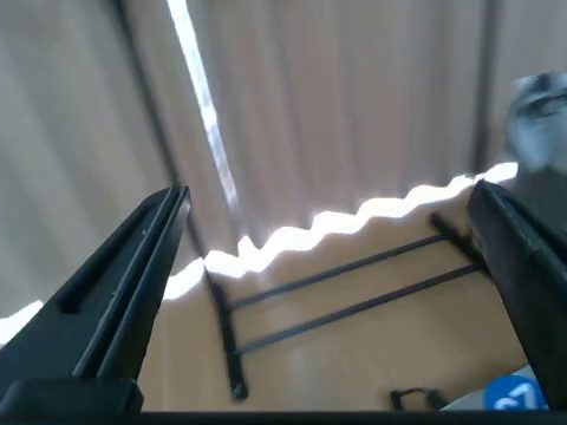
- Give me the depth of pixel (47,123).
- 927 mm
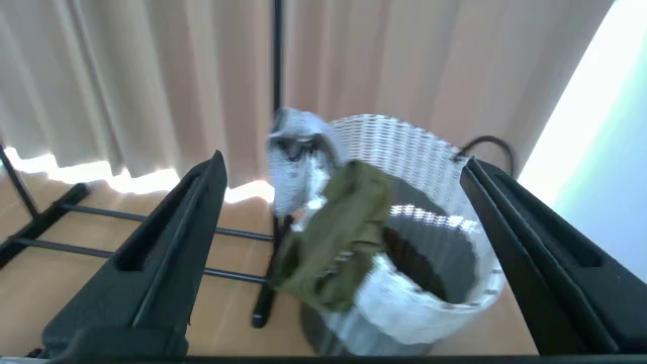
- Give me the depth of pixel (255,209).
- 1015 mm
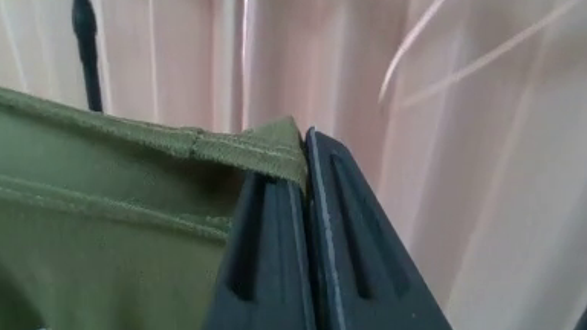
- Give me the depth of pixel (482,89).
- 772 mm
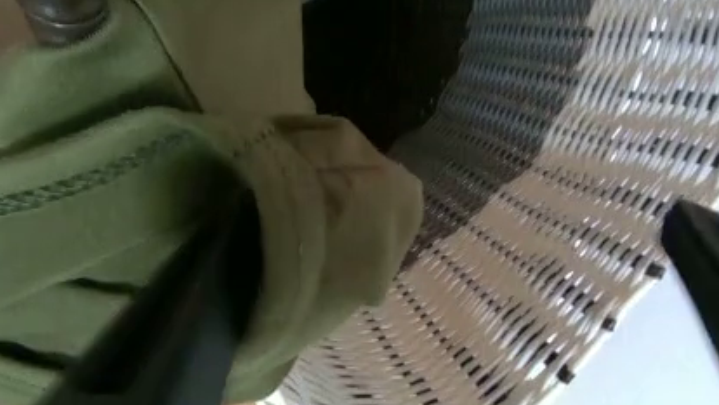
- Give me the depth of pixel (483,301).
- 341 mm
